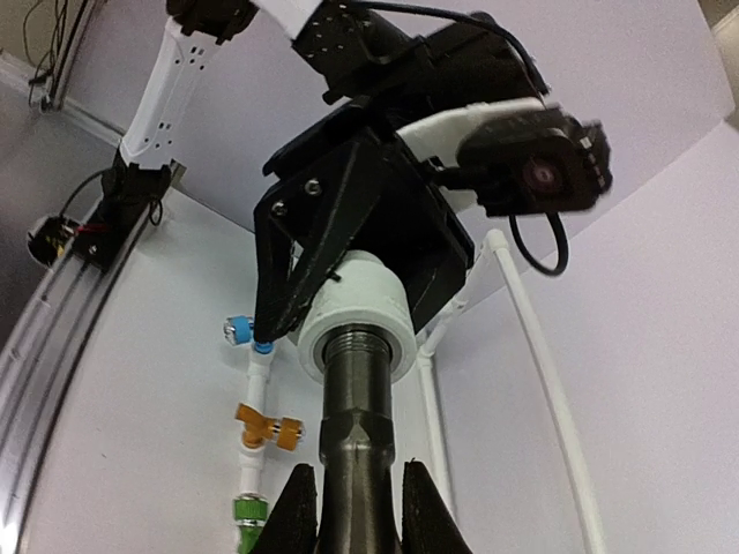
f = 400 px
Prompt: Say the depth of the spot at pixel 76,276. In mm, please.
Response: approximately 460 mm

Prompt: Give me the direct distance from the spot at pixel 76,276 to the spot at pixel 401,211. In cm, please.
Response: approximately 51 cm

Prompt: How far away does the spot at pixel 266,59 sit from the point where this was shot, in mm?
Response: approximately 567 mm

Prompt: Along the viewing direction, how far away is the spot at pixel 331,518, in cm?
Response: approximately 7 cm

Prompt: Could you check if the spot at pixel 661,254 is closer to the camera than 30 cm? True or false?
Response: false

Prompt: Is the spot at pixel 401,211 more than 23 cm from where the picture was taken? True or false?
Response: false

